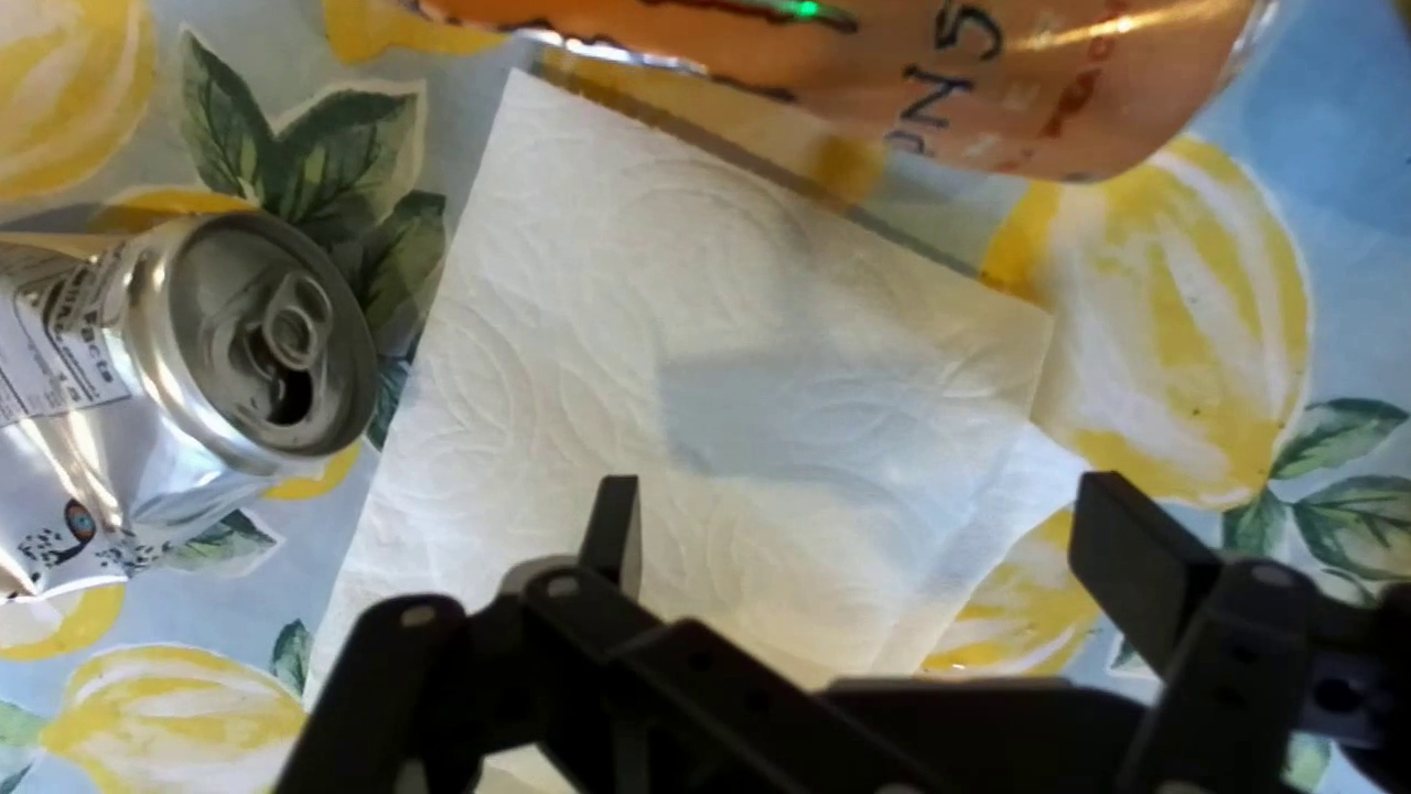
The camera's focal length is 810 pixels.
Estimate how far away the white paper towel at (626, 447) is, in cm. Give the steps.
Real size ≈ 14.9 cm
Edge pixels: (413, 374), (985, 571)
Size in the image = sqrt((985 - 413)^2 + (571 - 374)^2) = 605 px
Distance = focal length * real size / size in the image = 810 * 14.9 / 605 = 19.9 cm
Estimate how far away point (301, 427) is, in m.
0.171
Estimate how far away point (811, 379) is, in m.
0.189
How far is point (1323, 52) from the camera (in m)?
0.159
